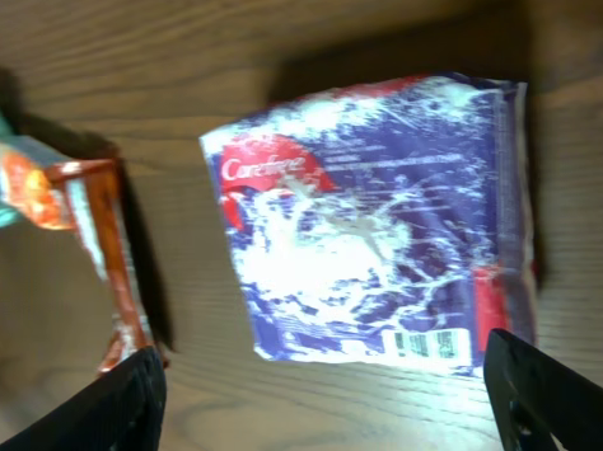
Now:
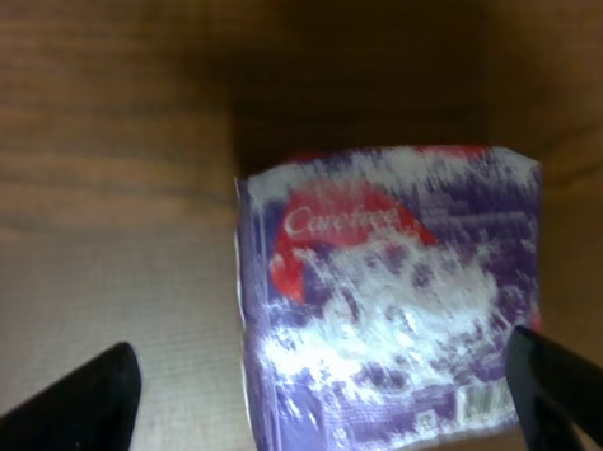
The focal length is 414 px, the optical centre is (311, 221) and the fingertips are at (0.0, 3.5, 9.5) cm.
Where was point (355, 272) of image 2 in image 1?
[268, 213]
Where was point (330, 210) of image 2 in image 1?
[251, 160]
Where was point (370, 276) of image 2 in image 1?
[273, 218]
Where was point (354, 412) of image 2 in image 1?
[293, 323]
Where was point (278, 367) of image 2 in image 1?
[242, 277]
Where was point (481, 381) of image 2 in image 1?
[406, 330]
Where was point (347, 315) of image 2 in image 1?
[263, 248]
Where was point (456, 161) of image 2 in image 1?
[370, 104]
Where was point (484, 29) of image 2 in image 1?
out of view
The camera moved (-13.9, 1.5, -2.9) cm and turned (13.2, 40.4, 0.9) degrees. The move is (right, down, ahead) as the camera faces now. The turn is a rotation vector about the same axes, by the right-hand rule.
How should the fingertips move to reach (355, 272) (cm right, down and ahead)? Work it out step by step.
Same point in image 1: (268, 213)
Lens distortion: small
Corrected for the turn = (268, 213) rotated by (-13.2, -40.4, -0.9) degrees = (-132, 337)
Disparity in x = -132 - 355 = -487 px
Pixels from centre = -132 - 311 = -443 px
Depth = (focal length * move right - pixels from centre * move ahead) / disparity = (414 * (-13.9) - (-443) * (-2.9)) / (-487) = (-5754.6 - 1284.7) / (-487) = -7039.3 / (-487) = 14.5 cm
Right of the camera = (x - centre x) * depth / focal length = (355 - 311) * 14.5 / 414 = 1.5 cm
Down from the camera = (y - centre y) * depth / focal length = (272 - 221) * 14.5 / 414 = 1.8 cm
Offset = (right, down, depth) - fingertips = (1.5, 1.8, 14.5) - (0.0, 3.5, 9.5) = (1.5, -1.7, 5.0) cm
If I closed now, would that point be between the fingertips? no
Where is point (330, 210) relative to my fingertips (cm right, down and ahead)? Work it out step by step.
Same point in image 1: (251, 160)
Lens distortion: small
Corrected for the turn = (251, 160) rotated by (-13.2, -40.4, -0.9) degrees = (-159, 259)
Disparity in x = -159 - 330 = -489 px
Pixels from centre = -159 - 311 = -470 px
Depth = (focal length * move right - pixels from centre * move ahead) / disparity = (414 * (-13.9) - (-470) * (-2.9)) / (-489) = (-5754.6 - 1363) / (-489) = -7117.6 / (-489) = 14.6 cm
Right of the camera = (x - centre x) * depth / focal length = (330 - 311) * 14.6 / 414 = 0.7 cm
Down from the camera = (y - centre y) * depth / focal length = (210 - 221) * 14.6 / 414 = -0.4 cm
Offset = (right, down, depth) - fingertips = (0.7, -0.4, 14.6) - (0.0, 3.5, 9.5) = (0.7, -3.9, 5.1) cm
If I closed now, would that point be between the fingertips? no
